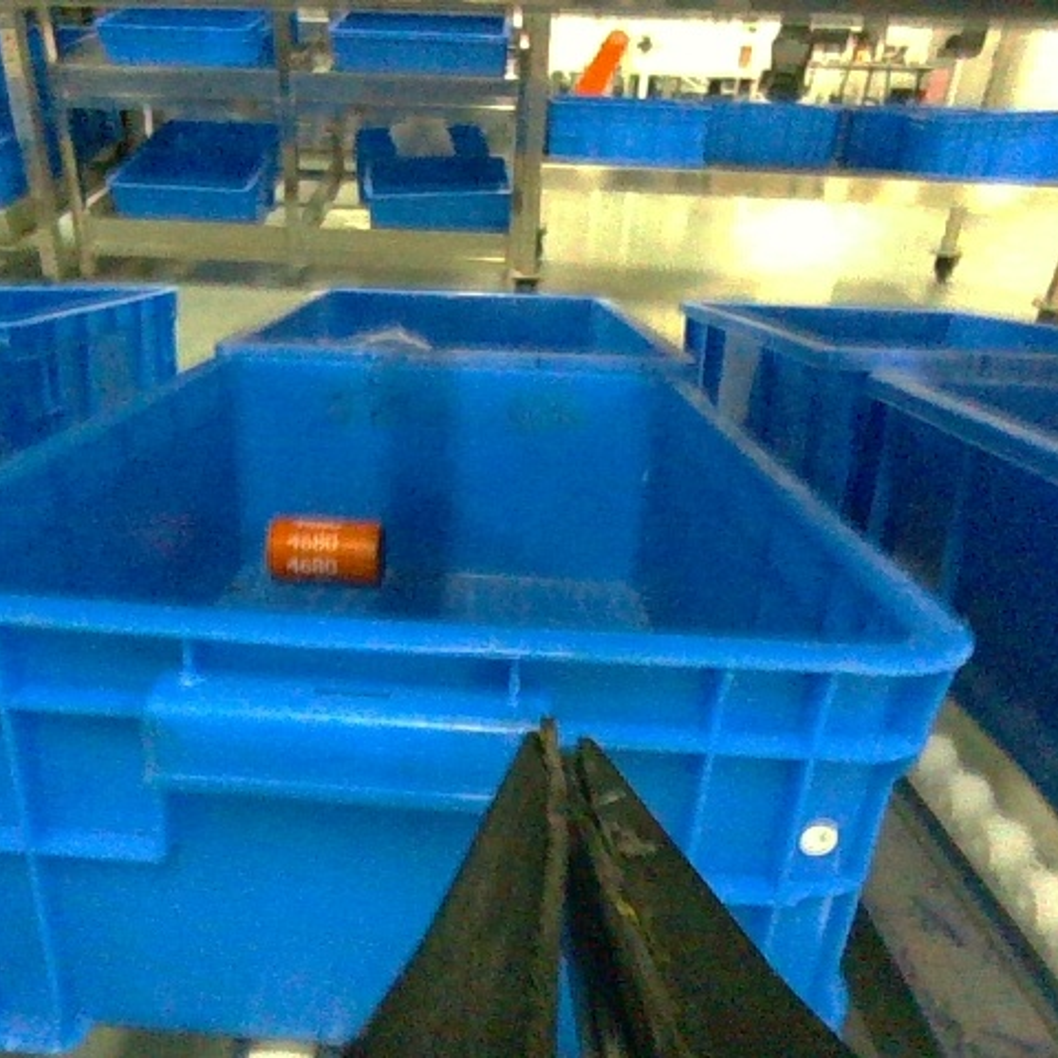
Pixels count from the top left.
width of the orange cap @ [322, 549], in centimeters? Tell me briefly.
Measured across, the orange cap @ [322, 549] comes to 4.4 cm.
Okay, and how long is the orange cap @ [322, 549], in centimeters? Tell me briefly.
At full length, the orange cap @ [322, 549] measures close to 8.1 cm.
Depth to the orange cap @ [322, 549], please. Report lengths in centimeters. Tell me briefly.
From where the picture was taken, the orange cap @ [322, 549] is about 60.4 cm away.
